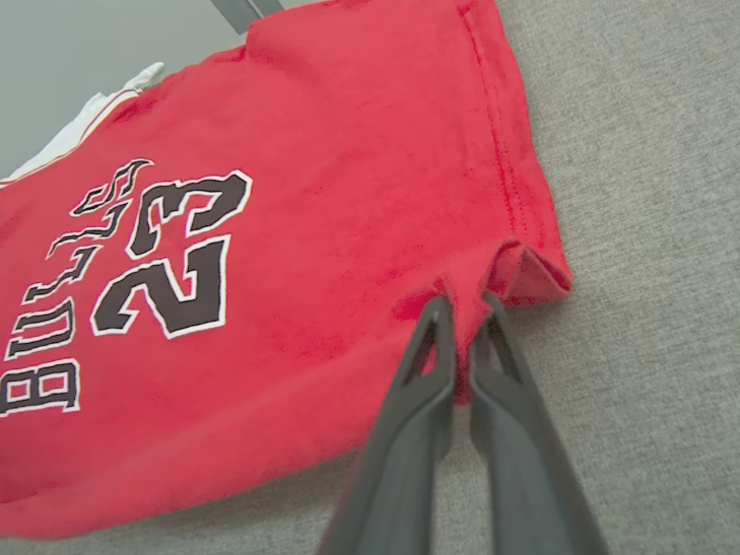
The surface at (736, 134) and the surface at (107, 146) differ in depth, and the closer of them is the surface at (736, 134).
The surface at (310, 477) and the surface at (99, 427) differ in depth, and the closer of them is the surface at (310, 477).
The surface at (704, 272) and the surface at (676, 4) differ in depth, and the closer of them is the surface at (704, 272).
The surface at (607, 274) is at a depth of 15.2 centimetres.
